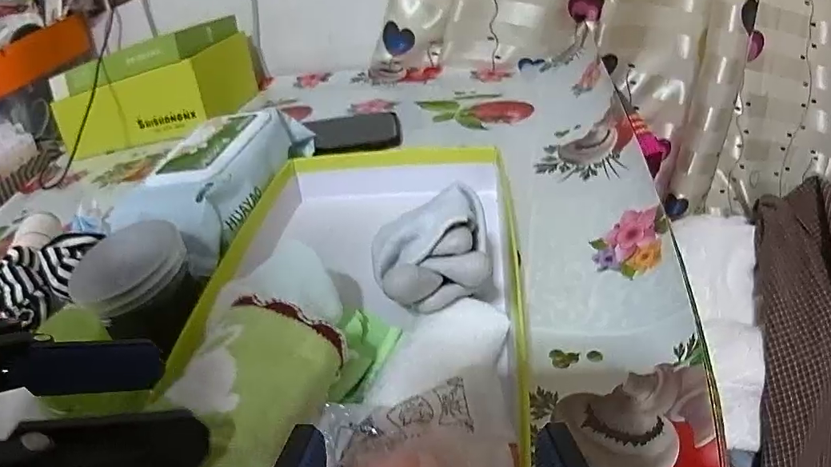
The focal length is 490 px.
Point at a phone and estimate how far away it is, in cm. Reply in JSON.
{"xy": [358, 130], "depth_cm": 43.9}
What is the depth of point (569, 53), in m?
0.512
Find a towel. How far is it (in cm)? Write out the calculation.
Pixel: (429, 257)
Opposite edges: (381, 286), (485, 226)
Size in pixels = √((485 − 381)² + (286 − 226)²) = 120 px
Physical size ≈ 5.4 cm
Depth = focal length × physical size / size in pixels = 490 × 5.4 / 120 = 22.1 cm
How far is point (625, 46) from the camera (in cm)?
49.3
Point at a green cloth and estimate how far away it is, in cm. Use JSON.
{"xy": [261, 376], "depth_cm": 15.2}
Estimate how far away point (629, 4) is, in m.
0.447
